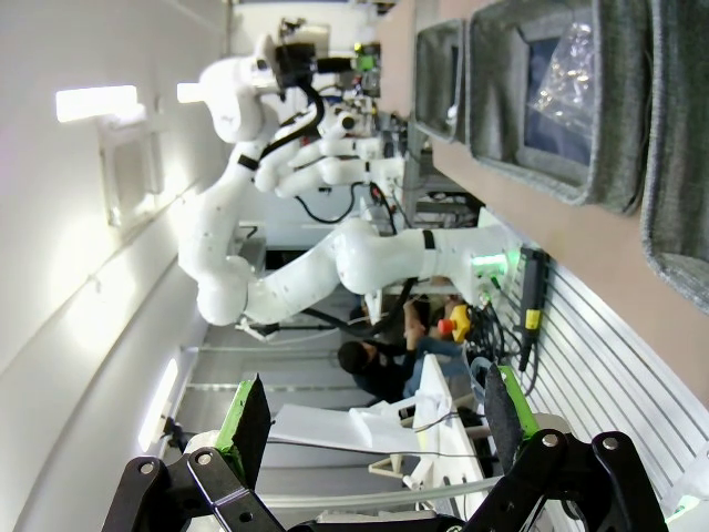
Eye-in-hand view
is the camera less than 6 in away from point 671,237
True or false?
false

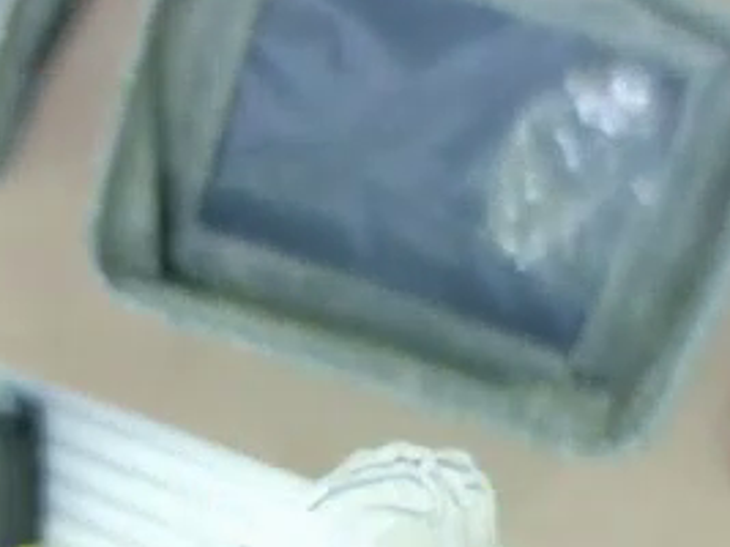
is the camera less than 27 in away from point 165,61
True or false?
true

